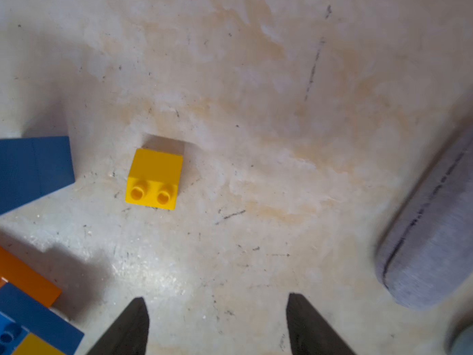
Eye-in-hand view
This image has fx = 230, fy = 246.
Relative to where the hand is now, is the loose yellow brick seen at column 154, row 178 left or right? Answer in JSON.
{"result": "left"}
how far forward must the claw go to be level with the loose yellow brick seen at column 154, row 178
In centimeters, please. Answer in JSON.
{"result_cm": 7.0}
